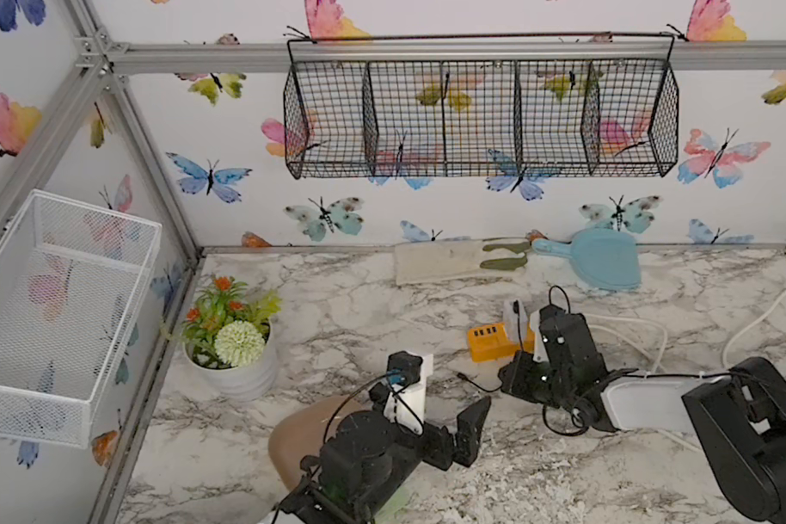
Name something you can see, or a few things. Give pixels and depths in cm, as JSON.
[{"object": "white cloth with green print", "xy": [423, 262], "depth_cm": 120.4}, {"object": "teal dustpan", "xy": [606, 258], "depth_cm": 122.0}]
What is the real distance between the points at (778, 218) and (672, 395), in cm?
72.3
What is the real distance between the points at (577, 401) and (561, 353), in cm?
6.7
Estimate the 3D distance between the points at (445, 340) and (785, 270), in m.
0.653
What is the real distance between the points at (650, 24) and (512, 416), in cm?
61.6
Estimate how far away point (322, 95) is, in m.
0.978
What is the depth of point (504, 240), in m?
1.225
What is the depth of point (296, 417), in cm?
93.2
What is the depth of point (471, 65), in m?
0.950
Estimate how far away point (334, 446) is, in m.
0.625
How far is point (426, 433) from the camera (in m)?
0.728
